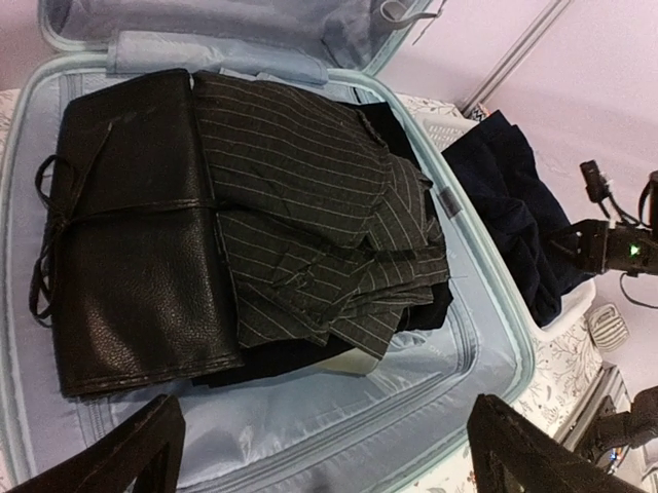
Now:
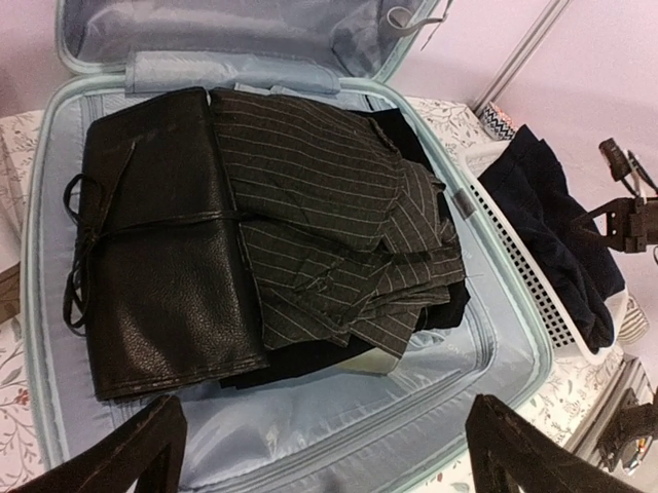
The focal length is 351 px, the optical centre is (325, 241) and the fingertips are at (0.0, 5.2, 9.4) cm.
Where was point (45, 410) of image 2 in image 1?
[8, 406]
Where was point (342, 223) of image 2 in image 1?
[325, 217]
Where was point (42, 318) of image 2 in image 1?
[7, 307]
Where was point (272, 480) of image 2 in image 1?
[246, 484]
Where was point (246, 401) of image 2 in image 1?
[219, 400]
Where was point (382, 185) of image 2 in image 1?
[369, 179]
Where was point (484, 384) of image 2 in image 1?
[466, 388]
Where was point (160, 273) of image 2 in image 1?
[131, 262]
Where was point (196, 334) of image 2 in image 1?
[167, 329]
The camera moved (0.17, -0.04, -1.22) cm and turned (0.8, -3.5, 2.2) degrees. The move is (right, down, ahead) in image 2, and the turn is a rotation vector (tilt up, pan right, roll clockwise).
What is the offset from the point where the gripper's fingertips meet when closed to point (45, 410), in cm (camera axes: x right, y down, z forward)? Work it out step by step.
Same point in image 1: (8, 406)
Lens distortion: too large to triangulate
Depth by eye ≈ 13.8 cm
Right of the camera ≈ -15.8 cm
Down from the camera ≈ 9.5 cm
From the fingertips = (right, down, depth) - fingertips = (-15.8, 9.5, 13.8) - (0.0, 5.2, 9.4) = (-15.8, 4.3, 4.4) cm
Is that point where the fingertips would close? no
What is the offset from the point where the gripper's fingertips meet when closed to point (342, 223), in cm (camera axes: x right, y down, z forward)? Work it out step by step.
Same point in image 1: (325, 217)
Lens distortion: small
With the camera's turn undone = (325, 217) rotated by (-0.8, 3.5, -2.2) degrees = (346, 221)
Shift in x = 346 - 342 = 4 px, too small to triangulate
Depth by eye ≈ 24.4 cm
Right of the camera = (x - centre x) * depth / focal length = (342 - 325) * 24.4 / 351 = 1.2 cm
Down from the camera = (y - centre y) * depth / focal length = (223 - 241) * 24.4 / 351 = -1.3 cm
From the fingertips = (right, down, depth) - fingertips = (1.2, -1.3, 24.4) - (0.0, 5.2, 9.4) = (1.2, -6.5, 15.0) cm
Is that point where the fingertips would close? no
